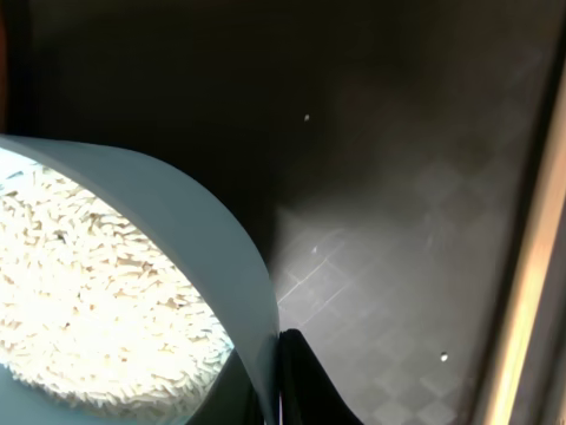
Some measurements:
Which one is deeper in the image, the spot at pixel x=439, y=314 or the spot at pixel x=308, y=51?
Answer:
spot at pixel x=439, y=314
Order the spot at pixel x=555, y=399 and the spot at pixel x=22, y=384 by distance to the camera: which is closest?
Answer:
spot at pixel x=22, y=384
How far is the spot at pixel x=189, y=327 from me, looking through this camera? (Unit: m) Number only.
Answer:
0.116
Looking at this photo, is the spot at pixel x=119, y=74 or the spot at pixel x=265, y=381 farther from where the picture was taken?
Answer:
spot at pixel x=119, y=74
